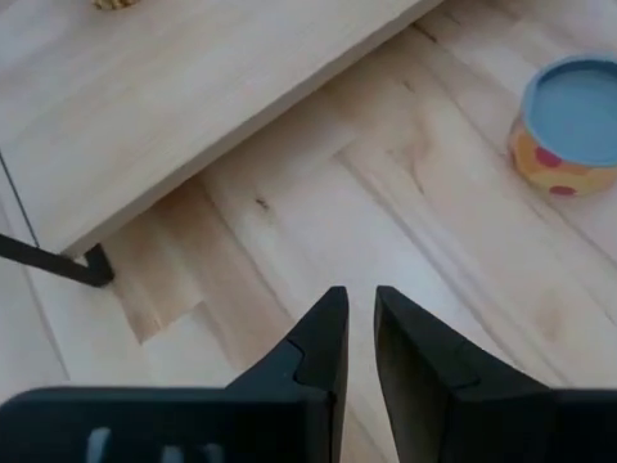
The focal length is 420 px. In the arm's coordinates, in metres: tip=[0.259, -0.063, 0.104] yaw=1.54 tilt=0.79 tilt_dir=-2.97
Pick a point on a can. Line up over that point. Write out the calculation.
Can: pixel (590, 124)
Where the gripper would land: (388, 357)
Gap right in the image ≈ 0.107 m
Gap up in the image ≈ 0.105 m
Image right, in the arm's axes = (cos(yaw), sin(yaw)) = (cos(1.54), sin(1.54)) = (0.031, 1.000)
Image up, in the arm's axes = (-sin(yaw), cos(yaw)) = (-1.000, 0.031)
Move = gap right · image right + gap up · image up = 0.107 · (0.031, 1.000) + 0.105 · (-1.000, 0.031) = (-0.102, 0.110) m
Target = tip + move = (0.259, -0.063) + (-0.102, 0.110) = (0.157, 0.047) m
Length of the move = √((-0.102)² + 0.110²) = 0.150 m
Lined up before the move (within 0.02 m)? 0.150 ≥ 0.02, so no
